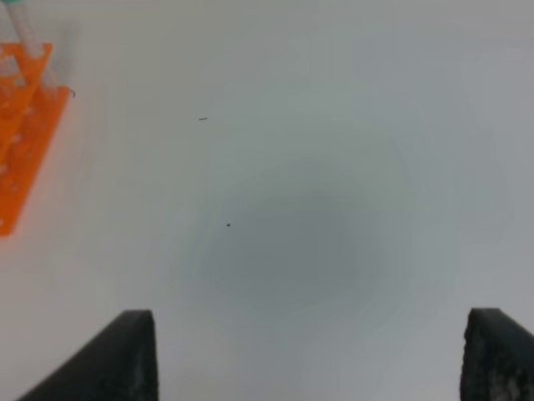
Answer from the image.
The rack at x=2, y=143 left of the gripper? yes
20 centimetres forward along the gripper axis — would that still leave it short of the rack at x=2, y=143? yes
